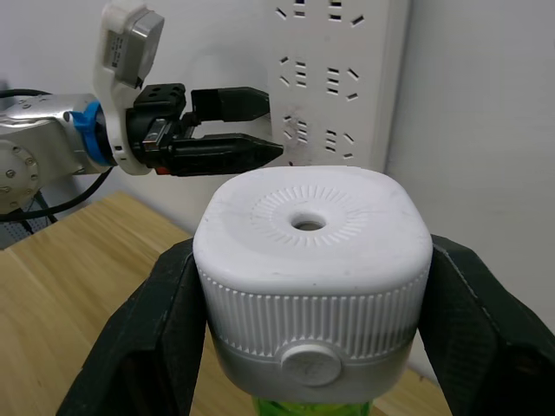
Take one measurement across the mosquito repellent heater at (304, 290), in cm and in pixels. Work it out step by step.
Actual span ~ 4.9 cm
Edges: (203, 290), (425, 290)
Span in the image = 425 - 203 = 222 px
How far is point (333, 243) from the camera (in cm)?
7.5
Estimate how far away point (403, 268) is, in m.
0.068
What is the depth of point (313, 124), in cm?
24.2
